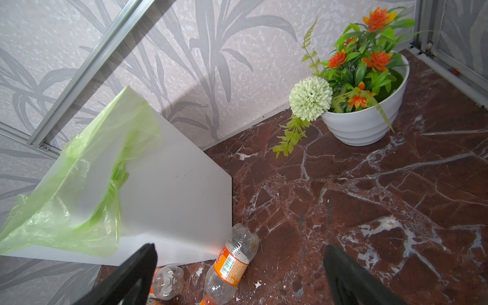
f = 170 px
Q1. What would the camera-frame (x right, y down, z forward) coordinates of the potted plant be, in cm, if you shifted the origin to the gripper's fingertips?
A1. [16.0, -13.1, 14.1]

